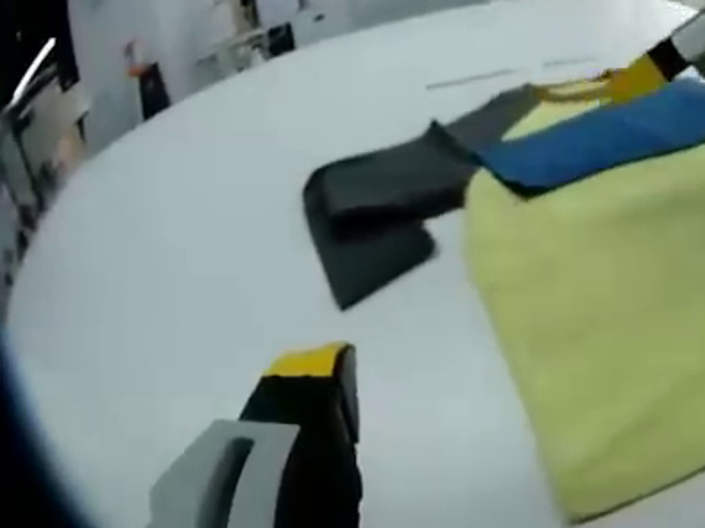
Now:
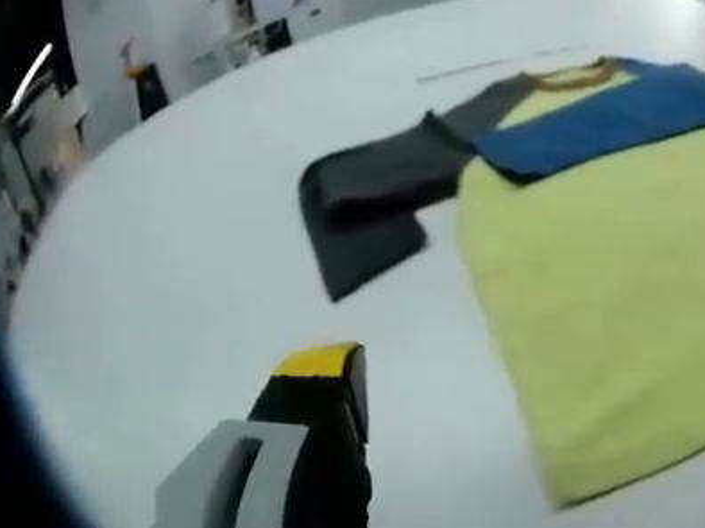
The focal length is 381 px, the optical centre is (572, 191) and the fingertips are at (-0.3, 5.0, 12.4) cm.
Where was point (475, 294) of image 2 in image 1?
[482, 305]
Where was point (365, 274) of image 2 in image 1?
[372, 283]
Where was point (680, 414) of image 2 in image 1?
[689, 428]
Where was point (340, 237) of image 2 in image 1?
[347, 246]
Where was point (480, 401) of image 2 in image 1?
[488, 414]
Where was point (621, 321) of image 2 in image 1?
[629, 334]
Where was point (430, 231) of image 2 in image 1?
[437, 242]
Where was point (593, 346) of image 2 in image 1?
[601, 359]
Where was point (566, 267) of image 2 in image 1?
[574, 280]
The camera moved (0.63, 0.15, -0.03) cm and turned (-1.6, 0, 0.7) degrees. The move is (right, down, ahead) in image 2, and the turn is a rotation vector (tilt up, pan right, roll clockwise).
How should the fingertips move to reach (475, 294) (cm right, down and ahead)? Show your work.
In image 1: (482, 305)
Lens distortion: small
With the camera's turn undone = (482, 305) rotated by (1.6, 0, -0.7) degrees = (484, 295)
Disparity in x = 484 - 475 = 9 px, too small to triangulate
Estimated depth: about 23.9 cm
Right of the camera: about -6.4 cm
Down from the camera: about 6.8 cm
Offset = (right, down, depth) - fingertips = (-6.4, 6.8, 23.9) - (-0.3, 5.0, 12.4) = (-6.1, 1.8, 11.5) cm
Would the fingertips close on that exact spot? no
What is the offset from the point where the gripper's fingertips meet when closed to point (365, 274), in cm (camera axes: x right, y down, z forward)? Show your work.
In image 1: (372, 283)
Lens distortion: too large to triangulate
Estimated depth: about 24.8 cm
Right of the camera: about -15.4 cm
Down from the camera: about 6.2 cm
Offset = (right, down, depth) - fingertips = (-15.4, 6.2, 24.8) - (-0.3, 5.0, 12.4) = (-15.1, 1.2, 12.4) cm
Would the fingertips close on that exact spot? no
